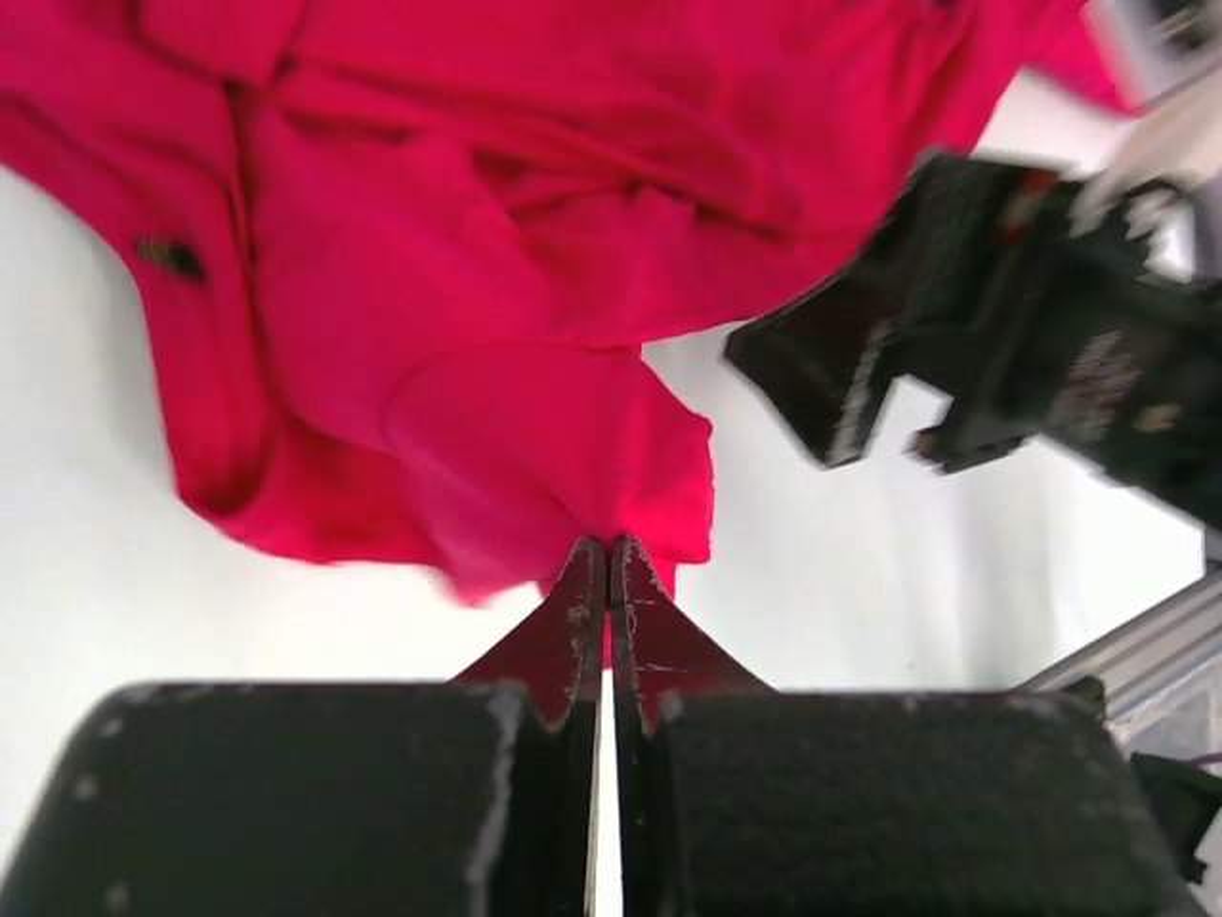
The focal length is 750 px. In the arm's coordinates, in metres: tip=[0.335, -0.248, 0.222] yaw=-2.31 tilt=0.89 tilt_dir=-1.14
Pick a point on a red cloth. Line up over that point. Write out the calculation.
Red cloth: at (443, 209)
Where the gripper would land: (415, 470)
Error right in the picture ≈ 0.009 m
Error up in the picture ≈ 0.110 m
Picture right, in the arm's axes = (cos(yaw), sin(yaw)) = (cos(-2.31), sin(-2.31)) = (-0.674, -0.739)
Picture up, in the arm's axes = (-sin(yaw), cos(yaw)) = (0.739, -0.674)
Move = error right * picture right + error up * picture up = 0.009 * (-0.674, -0.739) + 0.110 * (0.739, -0.674) = (0.075, -0.081) m
Goal = tip + move = (0.335, -0.248) + (0.075, -0.081) = (0.410, -0.329) m
Length of the move = sqrt(0.075^2 + (-0.081)^2) = 0.110 m
Lined up before moving (within 0.02 m)? 0.110 >= 0.02, so no
